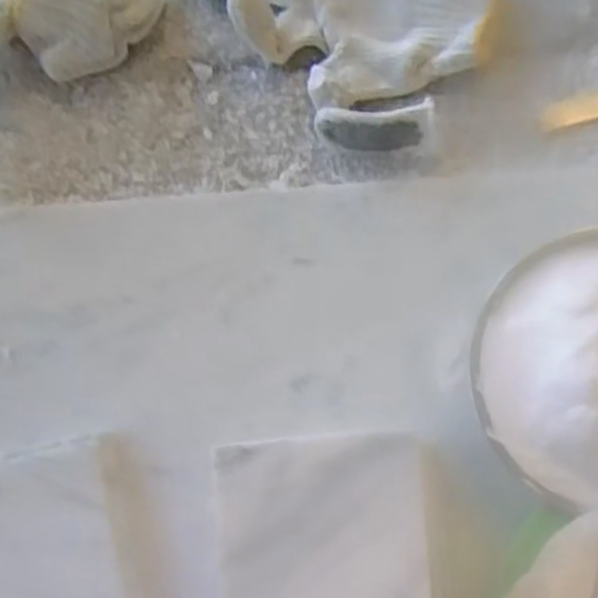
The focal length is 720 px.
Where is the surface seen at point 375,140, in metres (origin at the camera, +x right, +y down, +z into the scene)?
(0.047, -0.090, 0.443)

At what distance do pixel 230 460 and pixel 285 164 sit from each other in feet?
0.806

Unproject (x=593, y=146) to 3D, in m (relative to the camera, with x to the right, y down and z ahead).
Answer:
(0.176, -0.091, 0.429)

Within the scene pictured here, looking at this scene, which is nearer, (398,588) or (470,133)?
(398,588)

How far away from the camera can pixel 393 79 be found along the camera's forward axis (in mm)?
460

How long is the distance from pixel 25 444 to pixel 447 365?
0.777 feet

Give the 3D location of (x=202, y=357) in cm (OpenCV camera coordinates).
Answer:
(-5.3, 3.5, 42.9)

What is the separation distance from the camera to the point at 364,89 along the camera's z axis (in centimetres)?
46.2

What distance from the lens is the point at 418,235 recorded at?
0.428 meters

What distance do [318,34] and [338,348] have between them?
19.5 cm

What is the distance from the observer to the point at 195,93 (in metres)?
0.492

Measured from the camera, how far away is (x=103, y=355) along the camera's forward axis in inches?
17.25

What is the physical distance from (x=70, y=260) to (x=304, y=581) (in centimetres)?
27.9

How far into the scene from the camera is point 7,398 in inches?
17.16

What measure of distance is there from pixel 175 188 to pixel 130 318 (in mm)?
87

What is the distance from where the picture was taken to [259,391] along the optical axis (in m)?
0.417

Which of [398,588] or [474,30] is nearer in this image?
[398,588]

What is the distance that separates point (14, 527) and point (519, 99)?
377 millimetres

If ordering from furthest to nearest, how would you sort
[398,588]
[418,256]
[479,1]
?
1. [479,1]
2. [418,256]
3. [398,588]

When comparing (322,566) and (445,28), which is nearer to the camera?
(322,566)

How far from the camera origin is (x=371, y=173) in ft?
1.496

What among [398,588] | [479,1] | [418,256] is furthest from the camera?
[479,1]

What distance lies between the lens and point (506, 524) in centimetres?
37.3
